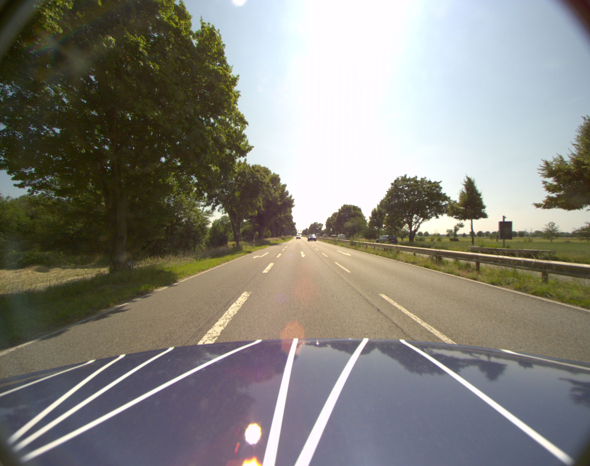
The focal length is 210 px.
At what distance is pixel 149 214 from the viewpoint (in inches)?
349

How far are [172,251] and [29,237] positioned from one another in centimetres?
1342

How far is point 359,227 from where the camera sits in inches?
2669

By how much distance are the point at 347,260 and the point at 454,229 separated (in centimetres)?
7852

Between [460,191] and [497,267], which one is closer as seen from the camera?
[497,267]

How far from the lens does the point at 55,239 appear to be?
22536 millimetres

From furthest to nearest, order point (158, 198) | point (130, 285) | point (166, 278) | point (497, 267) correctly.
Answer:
point (158, 198) > point (166, 278) > point (130, 285) > point (497, 267)

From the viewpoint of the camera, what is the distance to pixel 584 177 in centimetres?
1478

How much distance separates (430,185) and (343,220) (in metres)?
43.7

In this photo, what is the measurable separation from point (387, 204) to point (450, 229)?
5471 cm

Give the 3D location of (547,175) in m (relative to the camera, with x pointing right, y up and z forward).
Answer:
(19.76, 4.68, 16.31)

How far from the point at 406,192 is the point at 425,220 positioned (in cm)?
666

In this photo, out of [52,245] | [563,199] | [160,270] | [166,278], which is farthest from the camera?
[52,245]

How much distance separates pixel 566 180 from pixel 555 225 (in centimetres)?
8111

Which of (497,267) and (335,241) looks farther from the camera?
(335,241)

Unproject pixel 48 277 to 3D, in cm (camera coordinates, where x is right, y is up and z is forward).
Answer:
(-1553, -262, 1299)

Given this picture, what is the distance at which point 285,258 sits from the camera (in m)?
14.8

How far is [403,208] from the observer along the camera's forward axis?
104 ft

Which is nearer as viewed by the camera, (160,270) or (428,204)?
(160,270)

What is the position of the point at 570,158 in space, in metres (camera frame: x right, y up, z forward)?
(20.61, 5.75, 15.57)

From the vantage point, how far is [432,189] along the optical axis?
103ft

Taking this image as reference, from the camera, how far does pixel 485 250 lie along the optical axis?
56.9 feet

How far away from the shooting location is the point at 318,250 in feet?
68.6
